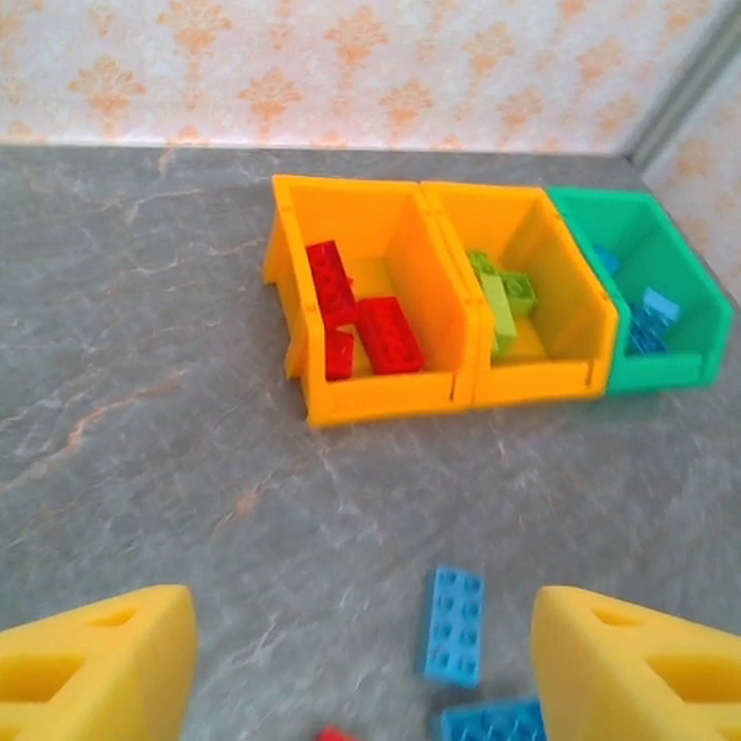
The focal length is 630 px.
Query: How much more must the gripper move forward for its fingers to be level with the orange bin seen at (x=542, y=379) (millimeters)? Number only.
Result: 355
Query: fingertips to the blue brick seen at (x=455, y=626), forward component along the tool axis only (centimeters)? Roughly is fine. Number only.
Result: 20
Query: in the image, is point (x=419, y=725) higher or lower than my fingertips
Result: Lower
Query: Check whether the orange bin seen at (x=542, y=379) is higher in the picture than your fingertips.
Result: Yes
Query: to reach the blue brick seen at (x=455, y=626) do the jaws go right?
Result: Yes
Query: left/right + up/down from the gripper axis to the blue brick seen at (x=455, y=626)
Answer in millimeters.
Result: 55 right, then 217 down
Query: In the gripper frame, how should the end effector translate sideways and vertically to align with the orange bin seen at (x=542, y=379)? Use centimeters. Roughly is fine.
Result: 13 right, then 13 down
